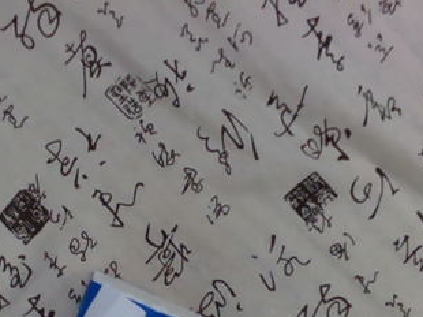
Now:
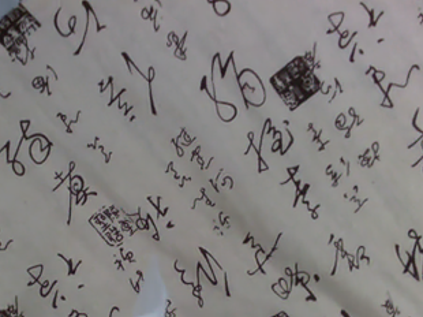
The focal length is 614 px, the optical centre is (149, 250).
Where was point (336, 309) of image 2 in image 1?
[370, 167]
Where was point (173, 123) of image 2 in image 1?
out of view
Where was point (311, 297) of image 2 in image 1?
[343, 156]
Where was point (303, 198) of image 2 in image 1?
[326, 51]
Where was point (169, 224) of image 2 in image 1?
[189, 88]
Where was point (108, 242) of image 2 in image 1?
[127, 115]
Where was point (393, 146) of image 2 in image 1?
out of view
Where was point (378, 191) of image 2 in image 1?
[403, 38]
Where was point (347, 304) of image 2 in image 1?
[381, 159]
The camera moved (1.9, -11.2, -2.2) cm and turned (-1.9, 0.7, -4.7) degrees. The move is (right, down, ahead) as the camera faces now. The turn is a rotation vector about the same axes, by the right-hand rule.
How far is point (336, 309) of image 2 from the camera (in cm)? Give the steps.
Match in image 1: (370, 167)
Lens distortion: small
With the camera's turn undone = (370, 167) rotated by (1.9, -0.7, 4.7) degrees = (369, 165)
Shift in y = 165 - 309 = -144 px
Pixels from centre = 165 - 250 = -85 px
Depth = (focal length × move down - pixels from centre × move ahead) / shift = (614 × (-11.2) - (-85) × (-2.2)) / (-144) = (-6876.8 - 187) / (-144) = -7063.8 / (-144) = 49.1 cm
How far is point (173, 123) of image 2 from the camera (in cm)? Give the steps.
Match in image 1: out of view, so can't triangulate
Depth ≈ 46.5 cm
